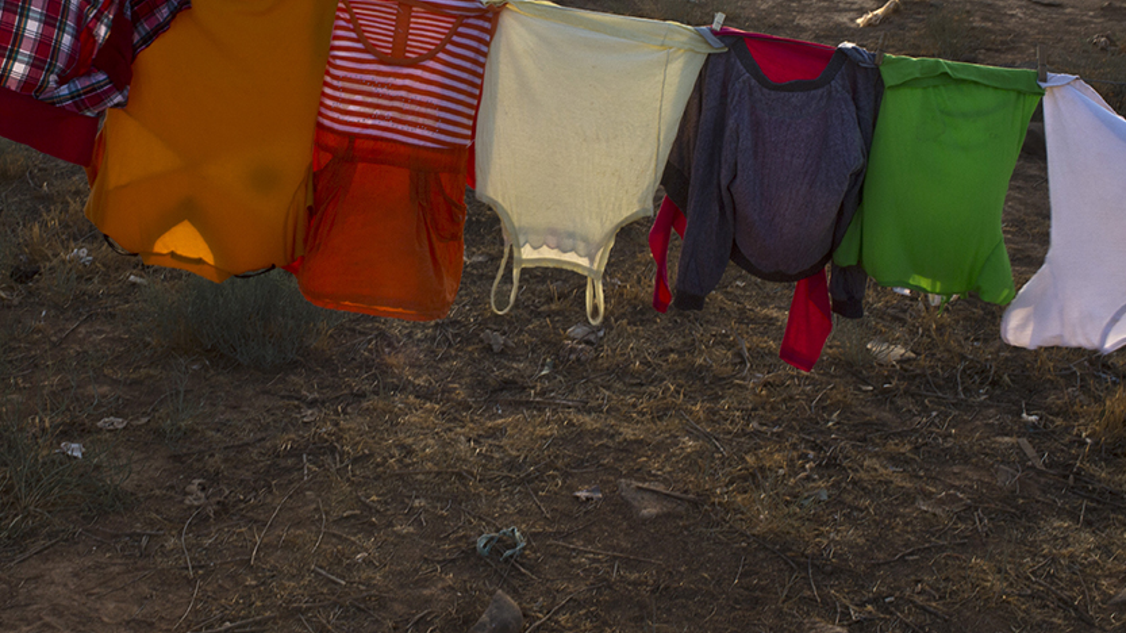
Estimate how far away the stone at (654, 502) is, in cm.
441.4
